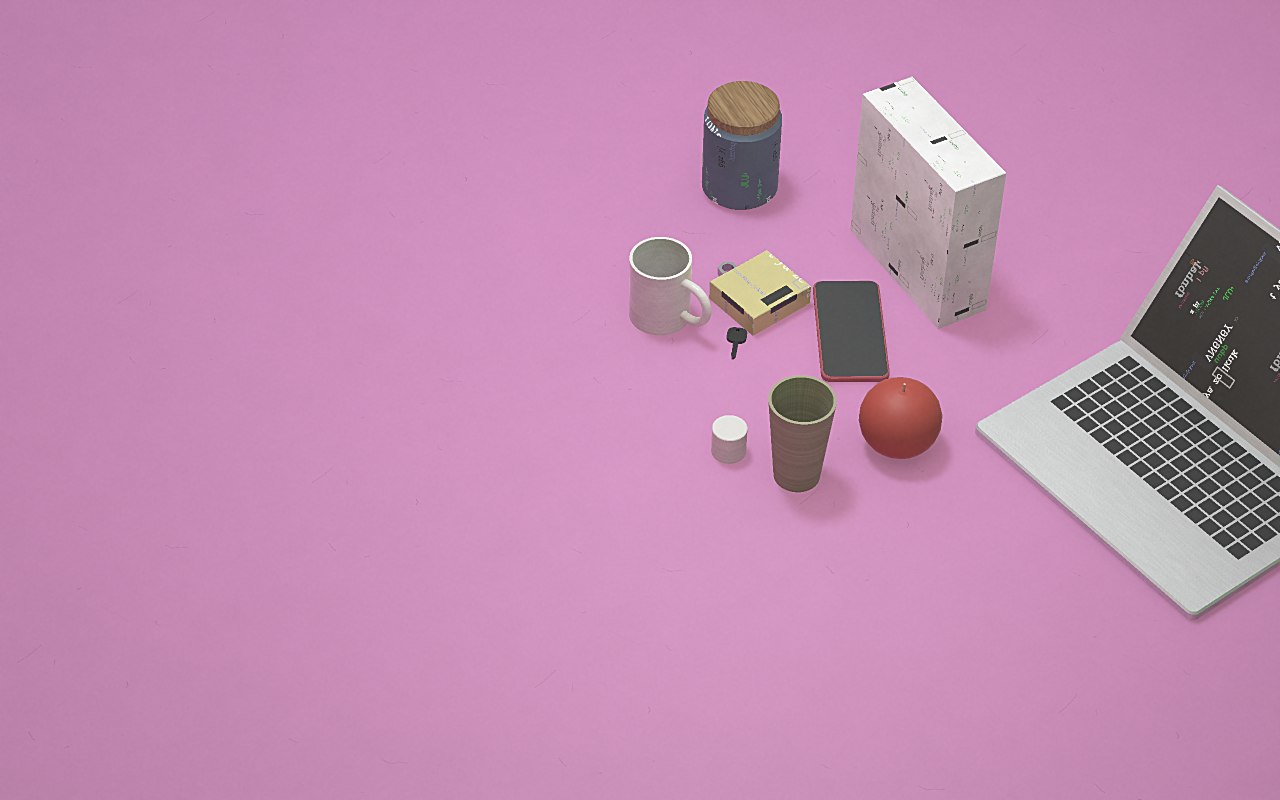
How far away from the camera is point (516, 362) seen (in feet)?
8.834

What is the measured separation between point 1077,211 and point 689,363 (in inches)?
19.45

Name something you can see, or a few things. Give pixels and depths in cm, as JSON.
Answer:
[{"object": "box", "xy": [926, 201], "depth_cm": 265.6}, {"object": "cylinder", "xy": [729, 439], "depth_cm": 257.2}]

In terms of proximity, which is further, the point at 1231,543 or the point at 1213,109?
the point at 1213,109

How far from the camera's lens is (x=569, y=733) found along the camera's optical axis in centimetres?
236.2

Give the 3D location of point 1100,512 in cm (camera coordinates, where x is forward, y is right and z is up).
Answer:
(253.9, 45.1, -11.0)

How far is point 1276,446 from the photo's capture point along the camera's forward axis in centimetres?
258.5

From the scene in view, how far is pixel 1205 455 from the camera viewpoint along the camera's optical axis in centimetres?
259.2

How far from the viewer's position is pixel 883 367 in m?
2.681

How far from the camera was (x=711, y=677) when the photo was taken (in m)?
2.408

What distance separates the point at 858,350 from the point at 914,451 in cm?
17.2

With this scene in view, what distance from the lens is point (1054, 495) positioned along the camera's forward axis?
2.556m

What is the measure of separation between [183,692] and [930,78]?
46.43 inches

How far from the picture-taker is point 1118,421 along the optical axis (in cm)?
262.5

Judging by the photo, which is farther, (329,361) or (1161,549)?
(329,361)

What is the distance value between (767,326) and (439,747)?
2.069ft

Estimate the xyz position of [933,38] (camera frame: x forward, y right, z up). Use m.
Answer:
(3.076, 0.348, 0.428)
